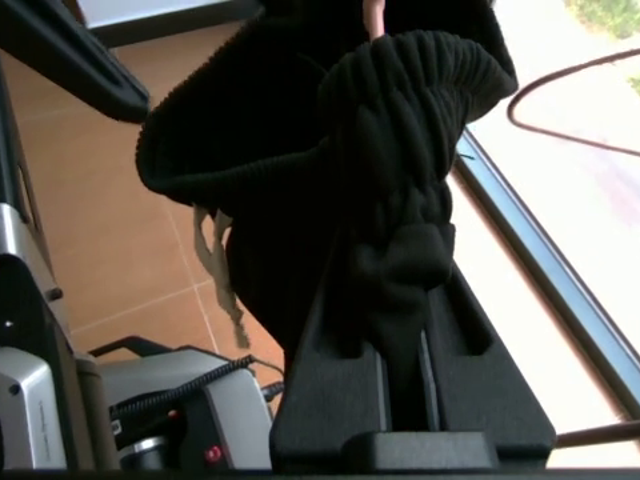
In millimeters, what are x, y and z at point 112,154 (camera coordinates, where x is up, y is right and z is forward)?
(287, -683, 1472)

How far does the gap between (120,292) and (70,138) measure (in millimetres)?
620

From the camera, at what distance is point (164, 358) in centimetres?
99.8

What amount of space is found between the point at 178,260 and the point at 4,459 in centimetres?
102.4

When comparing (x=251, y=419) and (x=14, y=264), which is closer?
(x=14, y=264)

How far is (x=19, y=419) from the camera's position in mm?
310

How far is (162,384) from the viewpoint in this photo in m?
0.963

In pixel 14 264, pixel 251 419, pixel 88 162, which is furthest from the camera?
pixel 88 162

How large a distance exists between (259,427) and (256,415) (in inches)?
1.09

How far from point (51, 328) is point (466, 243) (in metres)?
1.115

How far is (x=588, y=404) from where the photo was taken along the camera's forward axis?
3.439 ft

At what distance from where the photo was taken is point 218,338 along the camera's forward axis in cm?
119.6

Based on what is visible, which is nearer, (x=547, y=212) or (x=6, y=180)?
(x=6, y=180)

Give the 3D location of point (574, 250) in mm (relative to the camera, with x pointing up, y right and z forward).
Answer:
(-30, 784, 1262)

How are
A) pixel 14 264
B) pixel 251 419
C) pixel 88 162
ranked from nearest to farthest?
pixel 14 264 < pixel 251 419 < pixel 88 162

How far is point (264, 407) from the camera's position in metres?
0.995

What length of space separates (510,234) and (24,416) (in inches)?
48.36

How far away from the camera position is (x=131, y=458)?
0.892 m

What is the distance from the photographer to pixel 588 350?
1.117 meters

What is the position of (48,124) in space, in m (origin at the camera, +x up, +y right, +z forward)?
(0.398, -0.929, 1.535)

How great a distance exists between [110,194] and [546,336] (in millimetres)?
1373

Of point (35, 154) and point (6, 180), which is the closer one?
point (6, 180)

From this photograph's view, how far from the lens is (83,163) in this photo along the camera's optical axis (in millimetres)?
1459
